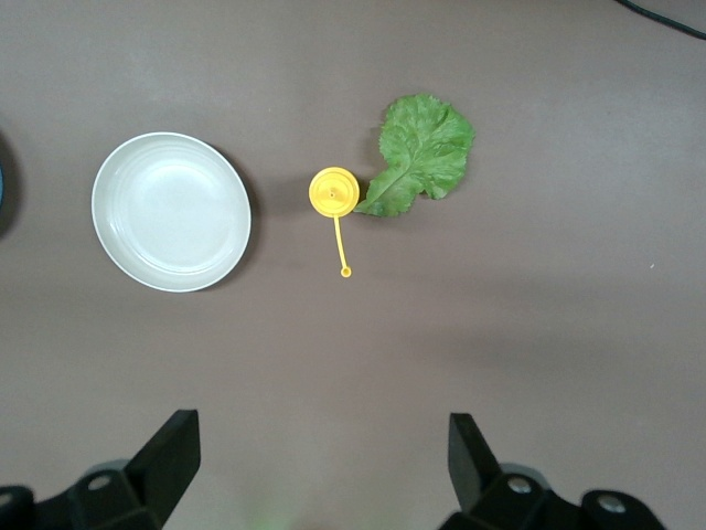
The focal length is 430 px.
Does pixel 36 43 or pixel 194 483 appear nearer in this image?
pixel 36 43

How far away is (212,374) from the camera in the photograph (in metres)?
0.60

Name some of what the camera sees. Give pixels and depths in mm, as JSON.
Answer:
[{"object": "beige plate", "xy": [171, 210], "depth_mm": 544}]

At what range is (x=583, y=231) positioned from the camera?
54.8 cm

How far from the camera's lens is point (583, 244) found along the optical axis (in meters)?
0.55

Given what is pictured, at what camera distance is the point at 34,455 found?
63.5cm

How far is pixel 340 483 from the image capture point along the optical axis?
64.0 centimetres

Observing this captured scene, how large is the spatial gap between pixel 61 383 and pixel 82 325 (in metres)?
0.10

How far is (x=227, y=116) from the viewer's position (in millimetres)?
523

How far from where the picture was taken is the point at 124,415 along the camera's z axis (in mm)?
619

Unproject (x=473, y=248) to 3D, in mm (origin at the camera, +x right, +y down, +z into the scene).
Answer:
(154, -23, 556)

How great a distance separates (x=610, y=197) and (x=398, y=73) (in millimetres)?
309

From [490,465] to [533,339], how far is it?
0.51 m

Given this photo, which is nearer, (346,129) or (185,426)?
(185,426)

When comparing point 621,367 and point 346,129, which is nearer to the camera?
point 346,129

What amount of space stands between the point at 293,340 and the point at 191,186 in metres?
0.24

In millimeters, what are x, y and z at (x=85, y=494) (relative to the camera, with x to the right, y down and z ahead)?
(-64, 54, 100)

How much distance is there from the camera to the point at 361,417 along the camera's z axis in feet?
2.02
